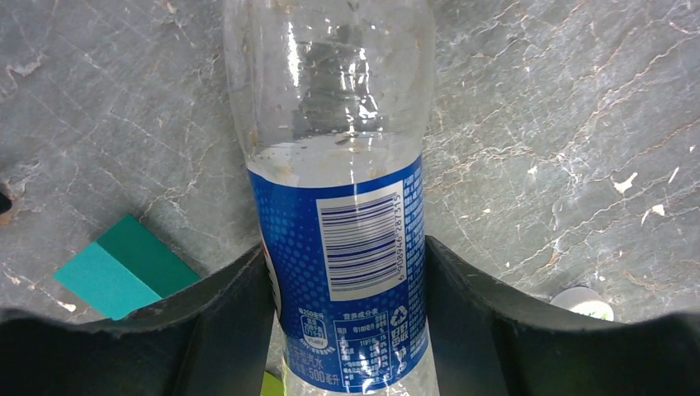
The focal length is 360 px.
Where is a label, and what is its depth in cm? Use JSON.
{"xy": [343, 237], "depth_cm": 9.9}
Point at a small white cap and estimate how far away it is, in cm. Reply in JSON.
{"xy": [579, 300], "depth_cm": 17.6}
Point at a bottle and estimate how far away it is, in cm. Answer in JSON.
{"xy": [328, 58], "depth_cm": 11.0}
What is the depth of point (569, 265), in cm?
17.8
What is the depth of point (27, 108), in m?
0.134
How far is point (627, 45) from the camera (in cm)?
13.9
